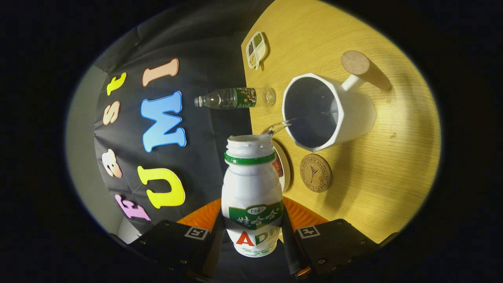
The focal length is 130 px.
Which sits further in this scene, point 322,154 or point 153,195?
point 153,195

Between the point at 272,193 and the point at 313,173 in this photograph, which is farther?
the point at 313,173

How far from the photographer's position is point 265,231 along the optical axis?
94 mm

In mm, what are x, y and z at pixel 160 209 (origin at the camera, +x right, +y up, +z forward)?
(-623, -470, 575)

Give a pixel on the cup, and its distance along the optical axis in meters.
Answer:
(346, 114), 0.075 meters

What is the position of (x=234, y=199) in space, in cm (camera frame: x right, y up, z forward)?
(-1.7, -4.8, 9.4)

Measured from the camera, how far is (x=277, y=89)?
0.330 metres

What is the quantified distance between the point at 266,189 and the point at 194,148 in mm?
623

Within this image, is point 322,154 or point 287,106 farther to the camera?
point 322,154

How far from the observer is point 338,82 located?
3.16 inches

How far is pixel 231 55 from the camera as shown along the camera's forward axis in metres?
0.610

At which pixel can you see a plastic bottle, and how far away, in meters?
(234, 98), 0.300 meters

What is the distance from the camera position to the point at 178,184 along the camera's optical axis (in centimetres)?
60.5

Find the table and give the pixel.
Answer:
(393, 176)

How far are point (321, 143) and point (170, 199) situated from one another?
2.755 ft

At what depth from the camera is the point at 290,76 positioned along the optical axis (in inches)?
10.24

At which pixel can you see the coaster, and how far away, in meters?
(315,173), 0.241 meters

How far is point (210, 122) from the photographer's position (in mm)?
635

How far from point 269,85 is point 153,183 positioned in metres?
0.836

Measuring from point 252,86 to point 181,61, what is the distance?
550 millimetres

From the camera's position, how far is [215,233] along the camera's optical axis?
0.072m
